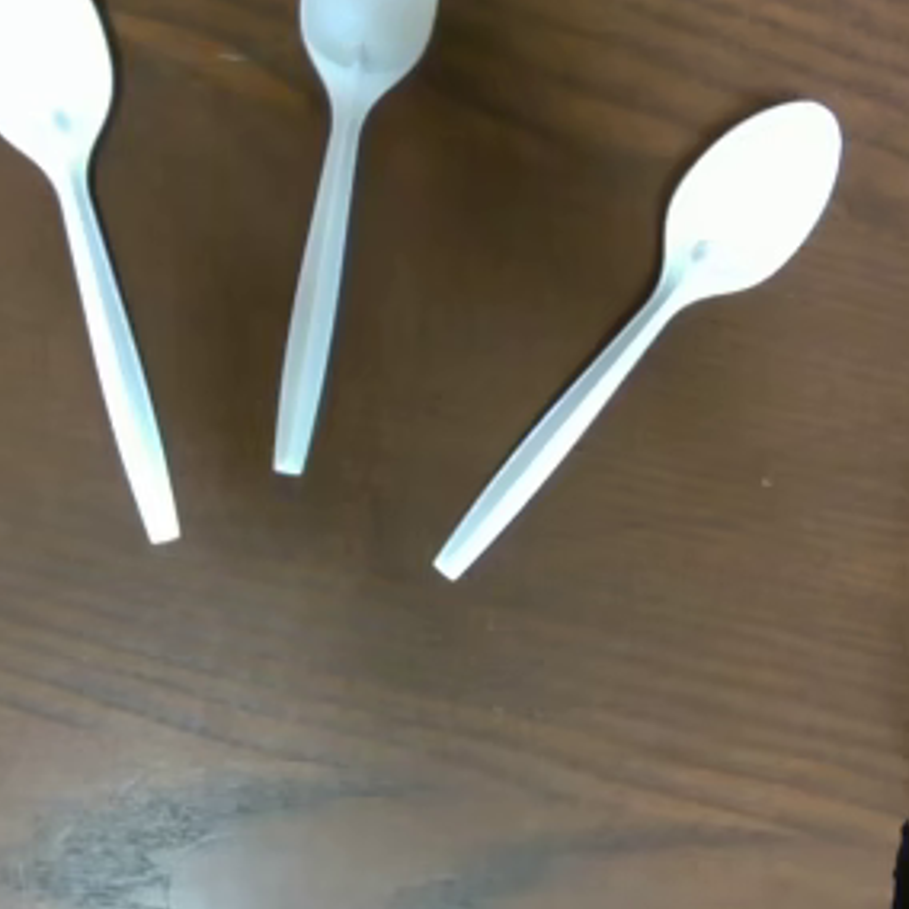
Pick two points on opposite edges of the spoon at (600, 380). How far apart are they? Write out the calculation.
True span ≈ 17.1 cm
Opposite edges: (441, 572), (826, 109)
Apparent span = √((826 − 441)² + (572 − 109)²) = 602 px
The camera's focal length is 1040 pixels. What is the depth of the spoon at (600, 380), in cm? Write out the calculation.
Distance = focal length × true span / apparent span = 1040 × 17.1 / 602 = 29.5 cm
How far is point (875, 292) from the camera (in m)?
0.306
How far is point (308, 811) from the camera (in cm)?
28.2
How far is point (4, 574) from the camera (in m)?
0.278
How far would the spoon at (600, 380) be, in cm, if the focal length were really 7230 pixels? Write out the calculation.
Distance = focal length × true span / apparent span = 7230 × 17.1 / 602 = 205.4 cm
